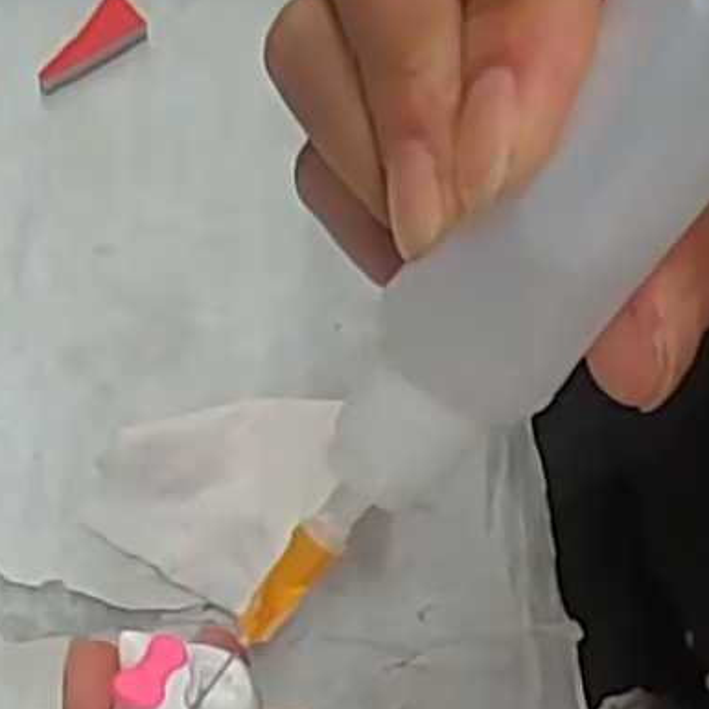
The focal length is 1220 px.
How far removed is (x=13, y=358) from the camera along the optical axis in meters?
0.288

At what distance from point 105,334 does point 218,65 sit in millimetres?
86

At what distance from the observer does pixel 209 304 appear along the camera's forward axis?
300 mm

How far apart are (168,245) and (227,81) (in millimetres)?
52

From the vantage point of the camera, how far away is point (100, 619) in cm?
26.2

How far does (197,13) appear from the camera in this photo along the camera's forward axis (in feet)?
1.131

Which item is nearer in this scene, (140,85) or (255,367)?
(255,367)

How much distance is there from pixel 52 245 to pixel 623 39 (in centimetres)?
20.0

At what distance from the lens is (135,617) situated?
26.0 cm

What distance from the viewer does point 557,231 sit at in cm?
13.2

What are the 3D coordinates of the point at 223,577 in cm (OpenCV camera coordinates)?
(-2.8, 4.9, 26.3)

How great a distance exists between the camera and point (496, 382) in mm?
140

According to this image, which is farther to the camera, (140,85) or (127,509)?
(140,85)

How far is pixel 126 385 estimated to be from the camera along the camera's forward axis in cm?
28.9

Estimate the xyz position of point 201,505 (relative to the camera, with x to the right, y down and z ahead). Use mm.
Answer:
(-34, 34, 271)

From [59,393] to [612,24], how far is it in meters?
0.185

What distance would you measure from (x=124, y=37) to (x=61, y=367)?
3.85 inches

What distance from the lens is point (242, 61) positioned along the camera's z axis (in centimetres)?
33.5

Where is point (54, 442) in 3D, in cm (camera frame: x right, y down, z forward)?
(-7.0, 2.0, 27.9)

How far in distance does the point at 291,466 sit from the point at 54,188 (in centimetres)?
10.2
